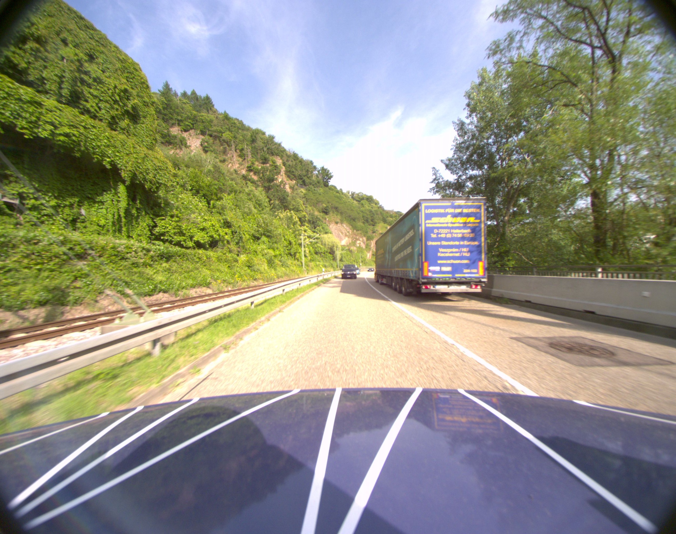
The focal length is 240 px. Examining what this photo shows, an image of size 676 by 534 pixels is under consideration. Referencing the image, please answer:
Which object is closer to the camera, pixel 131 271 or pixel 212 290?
pixel 131 271

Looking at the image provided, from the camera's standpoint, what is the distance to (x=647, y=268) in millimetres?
6635

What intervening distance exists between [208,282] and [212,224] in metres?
7.27

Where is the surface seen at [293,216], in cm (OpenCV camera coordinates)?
(-1098, -1277, 5698)

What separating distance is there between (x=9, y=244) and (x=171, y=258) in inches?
265

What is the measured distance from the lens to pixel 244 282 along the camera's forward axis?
67.2 feet

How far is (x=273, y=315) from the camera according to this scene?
8.02 metres

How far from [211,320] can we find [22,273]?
8.36 meters

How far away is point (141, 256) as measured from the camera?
39.4 ft

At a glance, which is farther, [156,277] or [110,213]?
[110,213]

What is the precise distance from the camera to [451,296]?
26.3 ft

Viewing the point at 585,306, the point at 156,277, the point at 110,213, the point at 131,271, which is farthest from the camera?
the point at 110,213

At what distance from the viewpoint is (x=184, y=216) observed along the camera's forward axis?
23.2 m

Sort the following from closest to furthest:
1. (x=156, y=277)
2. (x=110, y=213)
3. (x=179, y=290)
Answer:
(x=156, y=277) → (x=179, y=290) → (x=110, y=213)

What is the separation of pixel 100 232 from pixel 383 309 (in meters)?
17.2

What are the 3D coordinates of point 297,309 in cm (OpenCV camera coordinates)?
(-170, 161, 956)

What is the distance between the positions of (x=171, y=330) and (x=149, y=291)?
972 cm

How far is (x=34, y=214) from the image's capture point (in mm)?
11642

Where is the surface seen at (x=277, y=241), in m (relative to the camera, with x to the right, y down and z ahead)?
(-9.98, -4.62, 38.57)

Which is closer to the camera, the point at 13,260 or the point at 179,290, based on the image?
the point at 13,260

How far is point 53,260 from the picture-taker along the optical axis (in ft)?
29.0

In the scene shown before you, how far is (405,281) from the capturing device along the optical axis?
11750 mm

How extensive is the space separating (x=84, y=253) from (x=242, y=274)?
11117mm
